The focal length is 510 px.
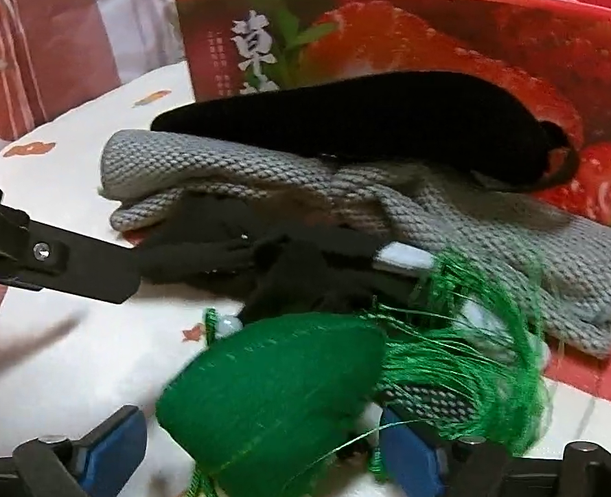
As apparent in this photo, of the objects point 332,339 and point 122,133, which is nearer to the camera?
point 332,339

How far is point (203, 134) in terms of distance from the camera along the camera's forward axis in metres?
0.278

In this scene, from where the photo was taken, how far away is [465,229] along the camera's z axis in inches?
8.67

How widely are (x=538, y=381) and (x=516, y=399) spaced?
0.015 metres

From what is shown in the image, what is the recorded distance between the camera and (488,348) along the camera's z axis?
0.179 m

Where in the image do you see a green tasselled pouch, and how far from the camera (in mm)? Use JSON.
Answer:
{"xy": [274, 404], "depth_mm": 129}

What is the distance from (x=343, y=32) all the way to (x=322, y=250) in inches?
4.55

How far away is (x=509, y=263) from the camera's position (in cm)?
20.7

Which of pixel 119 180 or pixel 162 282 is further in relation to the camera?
pixel 119 180

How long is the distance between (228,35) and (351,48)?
8.1cm

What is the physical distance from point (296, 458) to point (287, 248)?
0.105 m

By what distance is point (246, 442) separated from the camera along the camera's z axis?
0.127 m

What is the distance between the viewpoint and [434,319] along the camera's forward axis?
0.190 m

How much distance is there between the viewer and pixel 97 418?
7.32 inches

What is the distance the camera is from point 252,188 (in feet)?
0.857

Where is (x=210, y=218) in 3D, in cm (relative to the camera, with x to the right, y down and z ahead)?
(-4.8, -1.5, 25.5)

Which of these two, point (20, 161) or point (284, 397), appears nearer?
point (284, 397)

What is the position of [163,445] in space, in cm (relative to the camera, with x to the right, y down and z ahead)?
(-5.2, 7.3, 17.5)

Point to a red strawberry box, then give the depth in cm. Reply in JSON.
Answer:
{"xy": [459, 40], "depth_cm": 21.5}

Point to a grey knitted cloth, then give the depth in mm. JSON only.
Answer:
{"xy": [493, 225], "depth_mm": 216}
